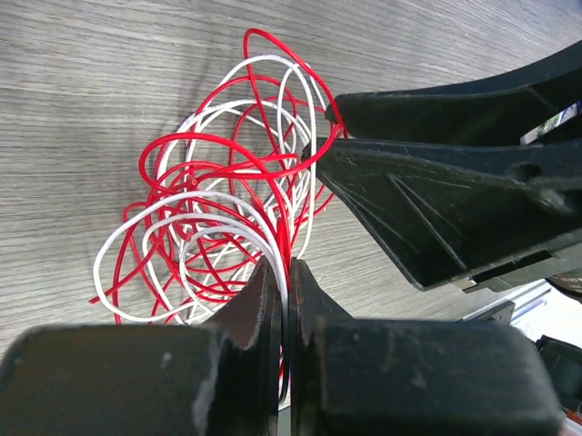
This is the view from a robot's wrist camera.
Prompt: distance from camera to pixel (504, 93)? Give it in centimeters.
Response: 14.5cm

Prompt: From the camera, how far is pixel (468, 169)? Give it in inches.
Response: 4.8in

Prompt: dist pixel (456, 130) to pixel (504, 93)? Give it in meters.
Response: 0.024m

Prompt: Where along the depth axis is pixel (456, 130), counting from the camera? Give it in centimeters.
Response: 16.2cm

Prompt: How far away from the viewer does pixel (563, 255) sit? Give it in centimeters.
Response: 12.6cm

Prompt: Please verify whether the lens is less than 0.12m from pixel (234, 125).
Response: nope

